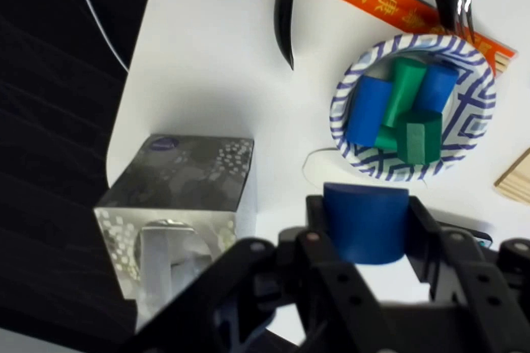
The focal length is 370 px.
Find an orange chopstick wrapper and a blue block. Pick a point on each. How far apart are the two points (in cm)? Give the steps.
Orange chopstick wrapper: pixel (408, 13), depth ≈ 32.6 cm
Blue block: pixel (365, 115), depth ≈ 34.1 cm
Offset in the image plane ≈ 9.3 cm
Depth offset = 34.1 − 32.6 = 1.5 cm
Total distance = √(offset in the image plane² + depth offset²) = √(9.3² + 1.5²) = 9.4 cm
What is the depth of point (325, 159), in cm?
41.5
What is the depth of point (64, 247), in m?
1.462
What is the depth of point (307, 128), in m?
0.394
